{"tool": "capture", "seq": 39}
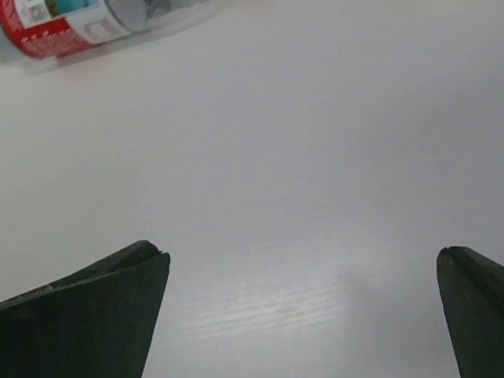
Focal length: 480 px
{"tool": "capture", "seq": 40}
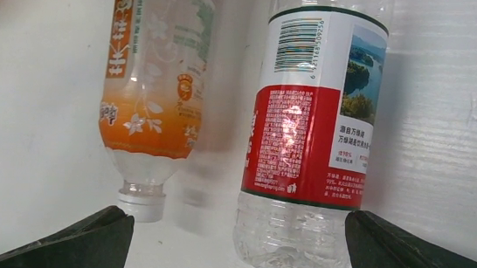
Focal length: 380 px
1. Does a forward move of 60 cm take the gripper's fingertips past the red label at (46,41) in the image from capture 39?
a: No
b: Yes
b
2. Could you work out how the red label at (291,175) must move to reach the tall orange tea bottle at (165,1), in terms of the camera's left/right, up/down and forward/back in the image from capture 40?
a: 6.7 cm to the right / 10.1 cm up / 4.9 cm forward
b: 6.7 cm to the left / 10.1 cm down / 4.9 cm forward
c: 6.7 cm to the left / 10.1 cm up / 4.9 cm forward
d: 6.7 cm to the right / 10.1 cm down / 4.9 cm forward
c
